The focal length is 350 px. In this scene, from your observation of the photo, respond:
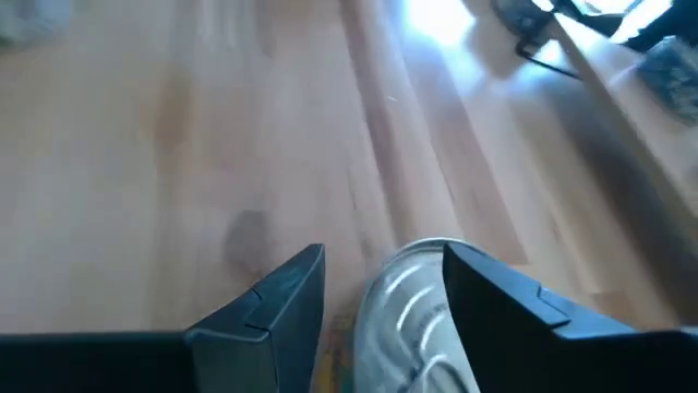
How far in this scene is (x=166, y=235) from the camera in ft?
0.39

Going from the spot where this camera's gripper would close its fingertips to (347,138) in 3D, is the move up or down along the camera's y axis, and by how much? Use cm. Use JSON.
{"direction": "up", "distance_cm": 4.9}

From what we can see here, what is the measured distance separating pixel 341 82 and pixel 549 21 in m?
0.25

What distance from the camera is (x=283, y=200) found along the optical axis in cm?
14.7

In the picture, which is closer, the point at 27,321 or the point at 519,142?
the point at 27,321

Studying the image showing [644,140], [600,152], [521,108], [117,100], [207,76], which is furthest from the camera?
[600,152]

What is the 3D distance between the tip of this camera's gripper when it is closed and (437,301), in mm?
41

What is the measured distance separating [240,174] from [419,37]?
202mm

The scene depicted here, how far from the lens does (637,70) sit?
1.144 feet

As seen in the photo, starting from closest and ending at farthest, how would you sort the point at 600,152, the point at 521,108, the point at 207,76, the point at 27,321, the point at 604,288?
the point at 27,321, the point at 207,76, the point at 604,288, the point at 521,108, the point at 600,152

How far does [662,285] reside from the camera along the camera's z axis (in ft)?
0.83

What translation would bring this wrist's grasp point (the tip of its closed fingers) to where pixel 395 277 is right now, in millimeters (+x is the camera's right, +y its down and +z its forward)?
(4, 13, 30)

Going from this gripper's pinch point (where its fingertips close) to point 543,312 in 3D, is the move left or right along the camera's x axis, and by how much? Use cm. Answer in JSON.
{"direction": "right", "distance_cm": 2.4}

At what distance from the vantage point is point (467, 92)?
0.27 metres

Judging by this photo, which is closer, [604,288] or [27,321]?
[27,321]

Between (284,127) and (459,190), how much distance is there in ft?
0.34

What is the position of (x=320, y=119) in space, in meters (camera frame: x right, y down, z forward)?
(-0.019, -0.040, 0.181)

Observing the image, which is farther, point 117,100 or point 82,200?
point 117,100

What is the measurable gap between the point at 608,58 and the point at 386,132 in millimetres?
271

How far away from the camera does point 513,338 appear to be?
0.225 feet

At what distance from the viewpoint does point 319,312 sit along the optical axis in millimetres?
93

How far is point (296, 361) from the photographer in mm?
73

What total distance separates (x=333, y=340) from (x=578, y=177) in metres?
0.25

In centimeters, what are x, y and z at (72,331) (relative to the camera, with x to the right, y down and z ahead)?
(-7.8, 3.6, 9.6)

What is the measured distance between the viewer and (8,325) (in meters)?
0.09

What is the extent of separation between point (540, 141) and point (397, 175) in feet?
0.53

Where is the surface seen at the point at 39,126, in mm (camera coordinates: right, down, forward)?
(-107, -24, 118)
